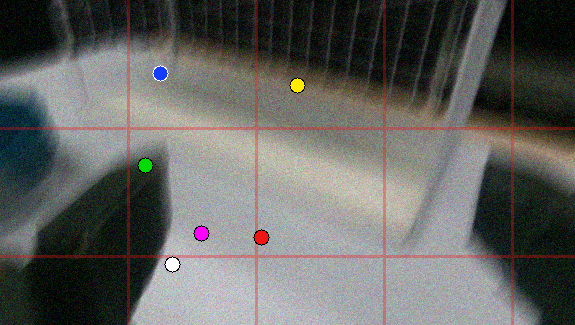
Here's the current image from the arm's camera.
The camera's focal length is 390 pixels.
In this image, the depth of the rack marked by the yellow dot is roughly 56 cm.
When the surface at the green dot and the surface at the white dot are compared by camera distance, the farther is the surface at the white dot.
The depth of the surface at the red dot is 31 cm.
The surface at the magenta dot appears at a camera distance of 31 cm.
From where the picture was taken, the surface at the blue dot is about 56 cm away.
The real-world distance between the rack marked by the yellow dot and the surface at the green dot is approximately 48 cm.
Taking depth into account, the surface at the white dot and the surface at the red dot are 7 cm apart.
